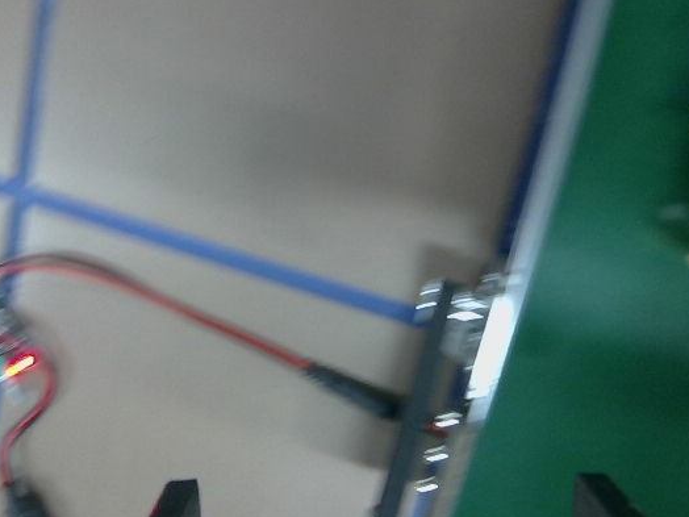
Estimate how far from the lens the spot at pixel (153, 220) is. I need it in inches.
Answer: Looks like 11.9in.
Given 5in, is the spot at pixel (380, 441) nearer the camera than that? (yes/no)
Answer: no
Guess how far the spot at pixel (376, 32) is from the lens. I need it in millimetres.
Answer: It's 274mm away.
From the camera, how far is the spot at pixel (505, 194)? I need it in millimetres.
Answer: 274mm or so.
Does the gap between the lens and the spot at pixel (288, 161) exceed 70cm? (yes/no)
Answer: no
